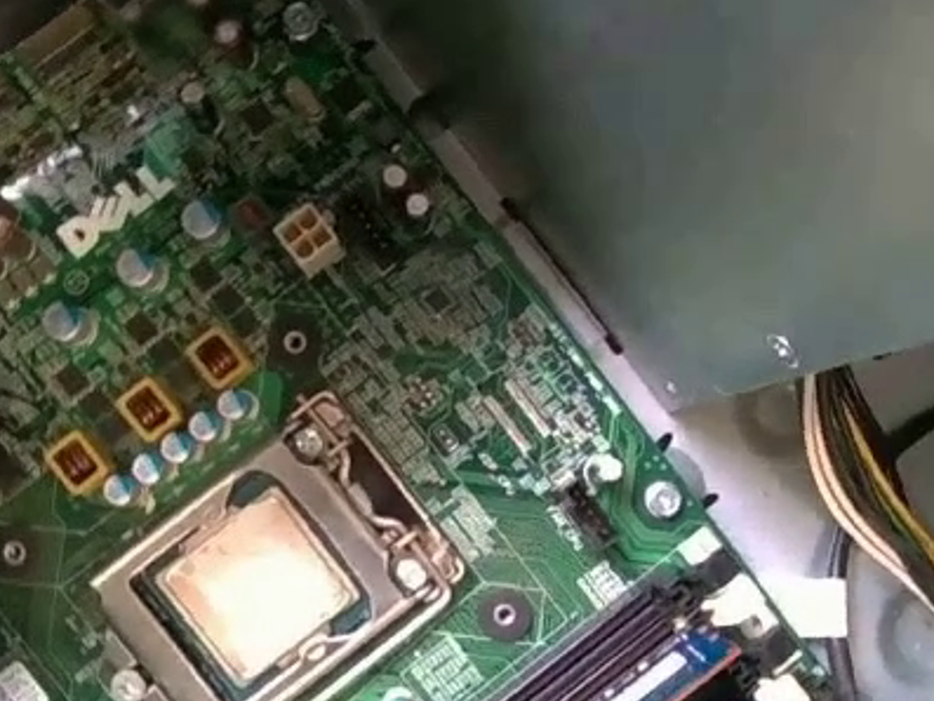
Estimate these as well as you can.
Quick check: width of the processor socket located at [267, 598] in cm?
Answer: 6.8 cm
Give an estimate of the distance between the processor socket located at [267, 598] and the green motherboard located at [208, 321]. In cm, please.
Answer: 6.1 cm
How much distance separates the camera from the processor socket located at [267, 598] in cm?
Answer: 19.7 cm
For this image, determine the depth of the green motherboard located at [208, 321]. In cm, please.
Answer: 20.1 cm
